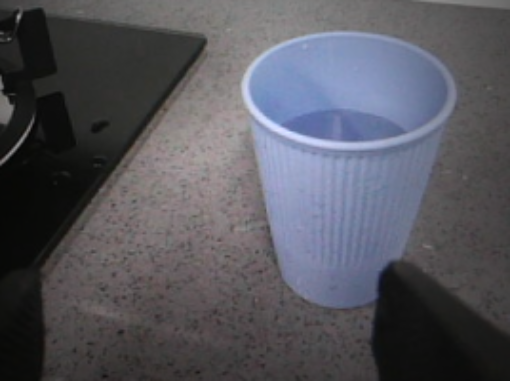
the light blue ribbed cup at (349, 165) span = 12 centimetres
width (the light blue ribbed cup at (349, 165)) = 7 centimetres
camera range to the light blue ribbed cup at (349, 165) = 24 centimetres
